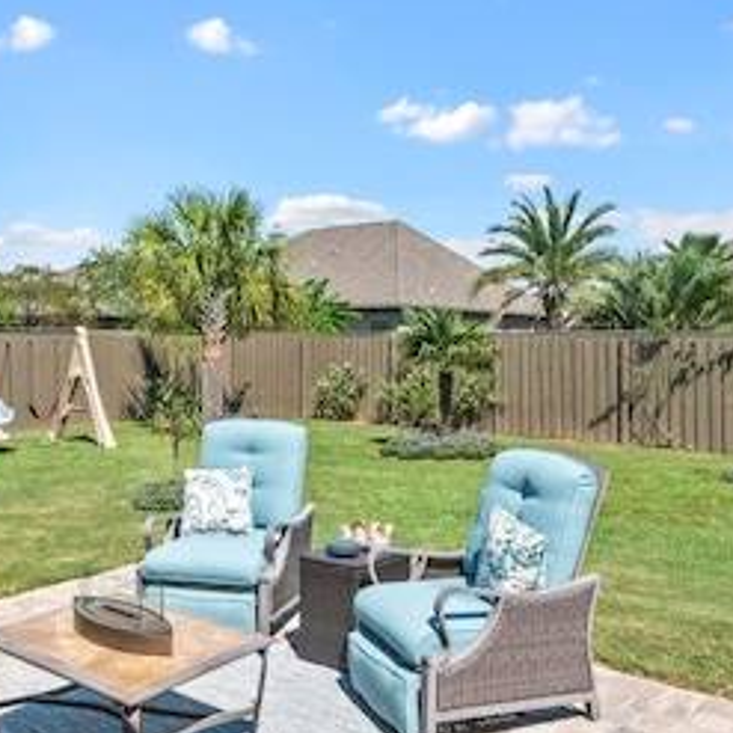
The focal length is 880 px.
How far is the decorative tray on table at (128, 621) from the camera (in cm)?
327.5
